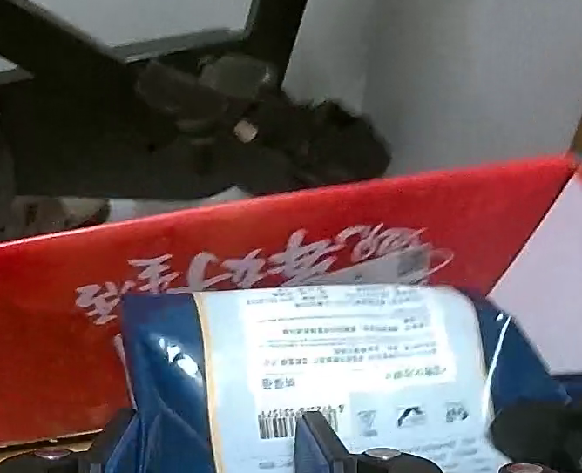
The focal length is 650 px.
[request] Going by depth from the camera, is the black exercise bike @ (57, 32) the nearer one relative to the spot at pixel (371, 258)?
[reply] Nope.
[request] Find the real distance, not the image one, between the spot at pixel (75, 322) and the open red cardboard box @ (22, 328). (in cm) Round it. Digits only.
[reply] 2
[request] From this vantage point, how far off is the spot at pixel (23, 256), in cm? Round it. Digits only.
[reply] 19
